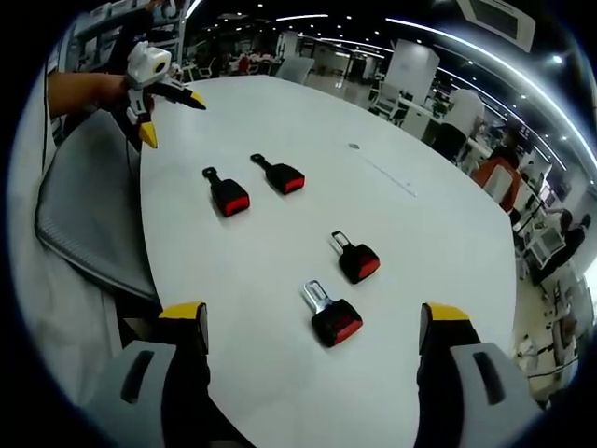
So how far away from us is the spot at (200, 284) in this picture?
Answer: 23.4 cm
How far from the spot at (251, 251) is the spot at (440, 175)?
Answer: 85.3 cm
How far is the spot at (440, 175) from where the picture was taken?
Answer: 72.2 cm
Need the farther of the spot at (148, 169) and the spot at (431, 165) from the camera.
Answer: the spot at (431, 165)
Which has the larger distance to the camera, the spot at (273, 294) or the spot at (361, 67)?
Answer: the spot at (361, 67)
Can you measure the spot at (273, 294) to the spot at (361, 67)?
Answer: 623.4 cm
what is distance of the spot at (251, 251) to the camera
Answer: 28.9 cm
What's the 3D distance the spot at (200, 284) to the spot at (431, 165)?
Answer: 99.1 cm
